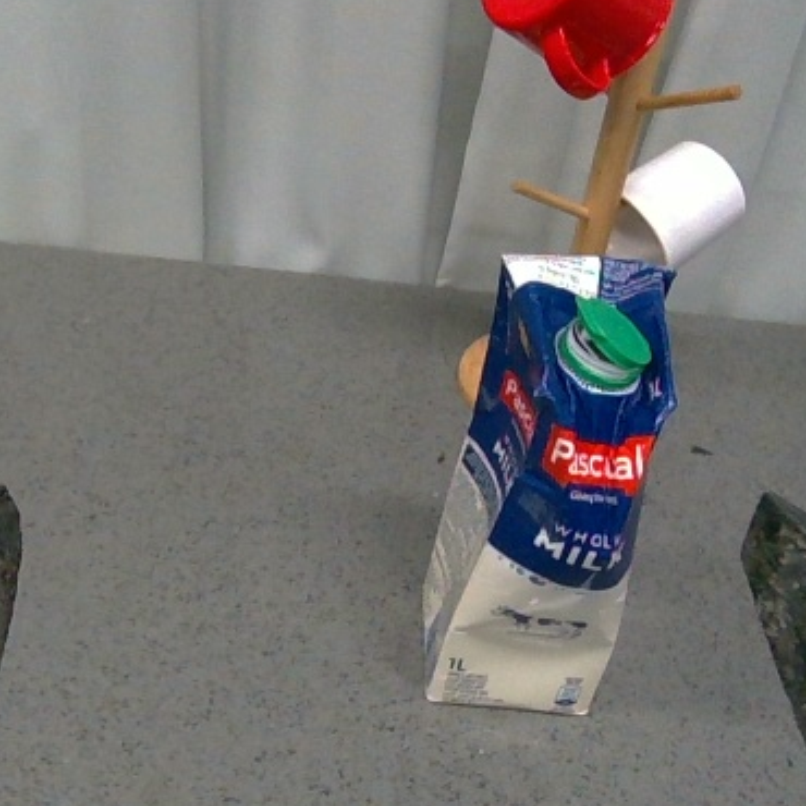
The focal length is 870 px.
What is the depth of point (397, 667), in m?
0.413
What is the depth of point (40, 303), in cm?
66.9
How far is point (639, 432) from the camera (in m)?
0.296
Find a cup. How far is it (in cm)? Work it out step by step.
Location: (680, 201)
Edges: (636, 169), (700, 249)
Size in pixels = sqrt((700 - 636)^2 + (249 - 169)^2) = 102 px
Real size ≈ 6.2 cm
Distance = focal length * real size / size in pixels = 870 * 6.2 / 102 = 52.9 cm
